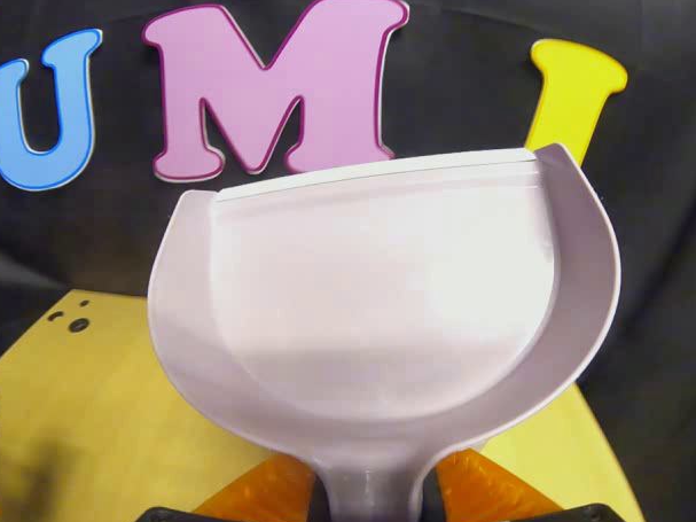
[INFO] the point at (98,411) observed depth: 338 millimeters
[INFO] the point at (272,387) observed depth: 157 millimeters
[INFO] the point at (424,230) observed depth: 170 millimeters
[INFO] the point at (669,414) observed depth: 287 millimeters
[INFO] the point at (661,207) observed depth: 308 millimeters
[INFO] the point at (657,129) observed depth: 264 millimeters
